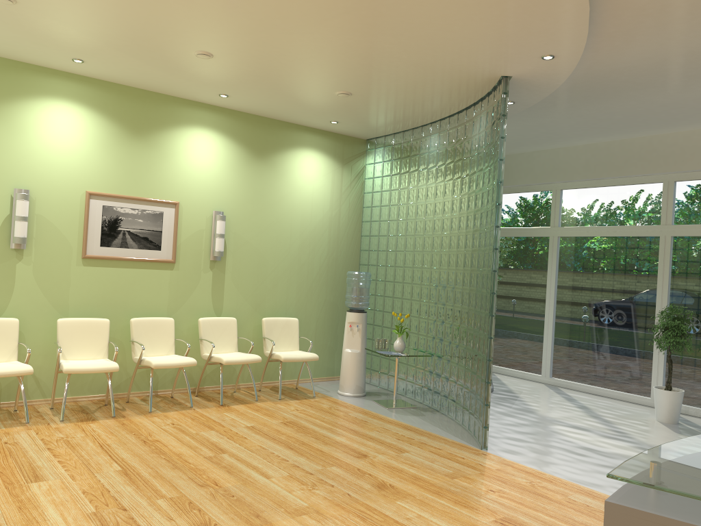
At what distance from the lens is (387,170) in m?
8.10

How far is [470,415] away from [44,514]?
12.5 ft

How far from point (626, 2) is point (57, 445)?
5.38 meters

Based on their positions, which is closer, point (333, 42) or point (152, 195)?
point (333, 42)

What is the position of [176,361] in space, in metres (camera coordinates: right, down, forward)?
(-1.77, 1.00, 6.19)

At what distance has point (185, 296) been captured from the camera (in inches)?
274

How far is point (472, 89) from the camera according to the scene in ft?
19.3

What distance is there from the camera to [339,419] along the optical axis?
6195 millimetres

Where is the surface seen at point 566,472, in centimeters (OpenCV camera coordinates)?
(176, 170, 494)

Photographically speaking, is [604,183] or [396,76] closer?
[396,76]

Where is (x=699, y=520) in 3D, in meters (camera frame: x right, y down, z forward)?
(0.73, 0.54, 1.27)

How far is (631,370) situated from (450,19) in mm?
5770

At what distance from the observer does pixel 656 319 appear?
7190 millimetres

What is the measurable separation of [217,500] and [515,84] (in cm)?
436

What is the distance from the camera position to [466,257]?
6362mm

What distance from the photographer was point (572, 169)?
876 centimetres

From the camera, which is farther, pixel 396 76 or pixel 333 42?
pixel 396 76

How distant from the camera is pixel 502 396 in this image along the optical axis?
25.8 feet

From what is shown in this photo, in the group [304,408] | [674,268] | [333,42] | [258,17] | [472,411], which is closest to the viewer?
[258,17]

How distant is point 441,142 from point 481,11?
9.79ft

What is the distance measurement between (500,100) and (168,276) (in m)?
4.01

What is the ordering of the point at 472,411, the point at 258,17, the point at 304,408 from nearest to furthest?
1. the point at 258,17
2. the point at 472,411
3. the point at 304,408

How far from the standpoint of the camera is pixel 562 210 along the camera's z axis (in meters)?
9.01
